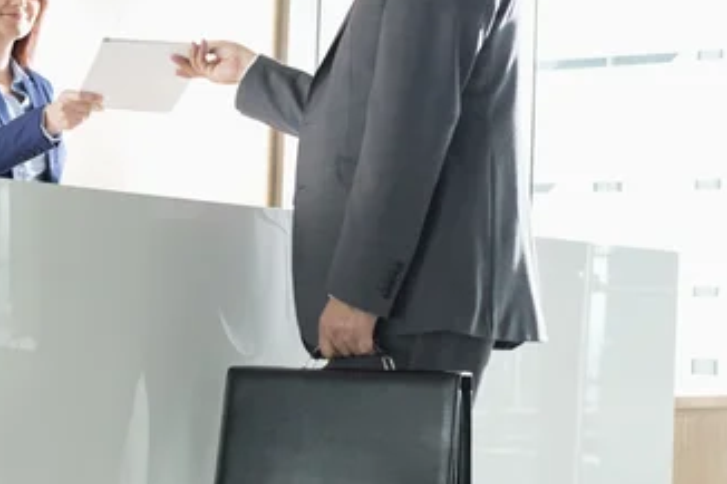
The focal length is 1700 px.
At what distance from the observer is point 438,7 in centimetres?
206

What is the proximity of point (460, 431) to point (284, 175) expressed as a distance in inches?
173

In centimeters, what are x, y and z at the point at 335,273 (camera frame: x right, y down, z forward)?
(-3, 4, 206)

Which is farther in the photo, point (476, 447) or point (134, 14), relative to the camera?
point (134, 14)

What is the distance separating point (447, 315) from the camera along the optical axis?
2.09 m

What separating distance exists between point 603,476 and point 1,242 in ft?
5.12

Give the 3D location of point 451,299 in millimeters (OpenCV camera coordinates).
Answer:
(109, 72, 2098)

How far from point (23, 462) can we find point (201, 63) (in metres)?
0.68

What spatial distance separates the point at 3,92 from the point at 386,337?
186cm

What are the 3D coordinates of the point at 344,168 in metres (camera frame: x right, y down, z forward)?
(-0.02, -0.09, 2.15)

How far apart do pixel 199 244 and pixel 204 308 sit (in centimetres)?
9

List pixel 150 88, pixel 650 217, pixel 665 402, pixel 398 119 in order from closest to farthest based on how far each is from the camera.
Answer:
pixel 398 119, pixel 150 88, pixel 665 402, pixel 650 217

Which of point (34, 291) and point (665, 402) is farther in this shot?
point (665, 402)

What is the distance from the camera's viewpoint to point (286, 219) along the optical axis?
245 centimetres

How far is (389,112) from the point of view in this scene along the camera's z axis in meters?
2.04

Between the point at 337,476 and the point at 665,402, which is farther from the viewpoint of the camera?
the point at 665,402

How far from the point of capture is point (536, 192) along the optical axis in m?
5.71

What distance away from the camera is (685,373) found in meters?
5.27

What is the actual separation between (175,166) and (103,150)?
352 mm

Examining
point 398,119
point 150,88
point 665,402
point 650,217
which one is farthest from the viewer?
point 650,217

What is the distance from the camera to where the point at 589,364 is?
3.21 meters

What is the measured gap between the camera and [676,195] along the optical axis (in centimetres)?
536

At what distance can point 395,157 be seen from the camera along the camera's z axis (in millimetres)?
2035
